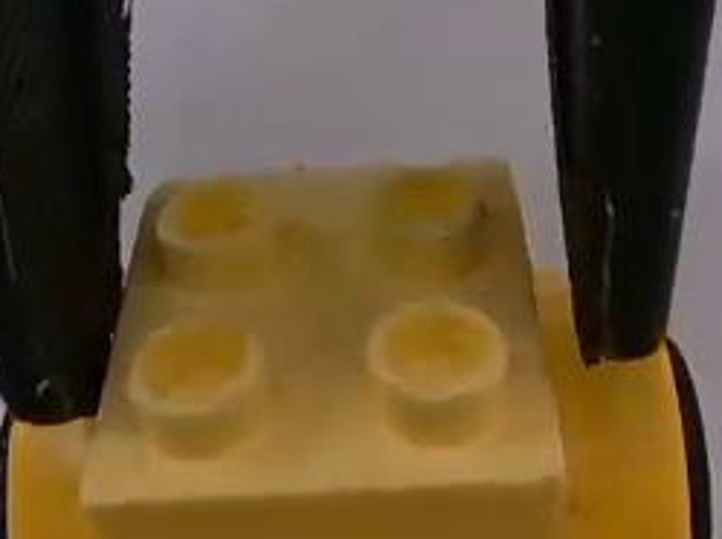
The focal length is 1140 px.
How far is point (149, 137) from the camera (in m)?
0.17
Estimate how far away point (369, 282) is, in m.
0.09
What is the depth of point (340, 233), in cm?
9.0
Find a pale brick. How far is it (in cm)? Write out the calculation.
Location: (323, 534)
Opposite edges: (96, 419), (554, 397)
Size in pixels = sqrt((554 - 96)**2 + (419 - 397)**2) = 459 px
Actual size ~ 3.2 cm
Depth = focal length * actual size / size in pixels = 1140 * 3.2 / 459 = 7.9 cm
